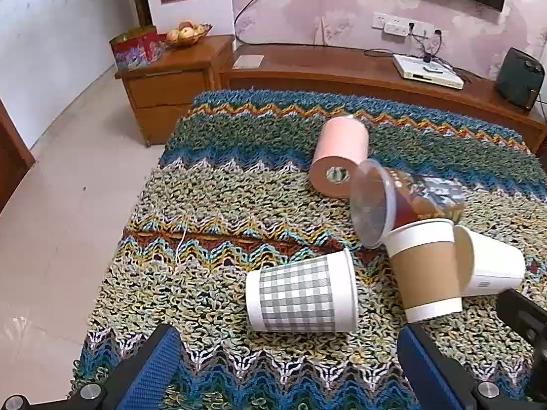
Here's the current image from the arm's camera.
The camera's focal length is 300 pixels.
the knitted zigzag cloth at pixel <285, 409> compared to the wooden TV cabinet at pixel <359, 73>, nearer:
knitted zigzag cloth
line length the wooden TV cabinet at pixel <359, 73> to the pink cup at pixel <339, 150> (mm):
1098
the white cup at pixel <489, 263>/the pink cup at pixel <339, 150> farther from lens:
pink cup
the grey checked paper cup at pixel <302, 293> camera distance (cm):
22.3
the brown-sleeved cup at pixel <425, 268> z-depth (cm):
23.8
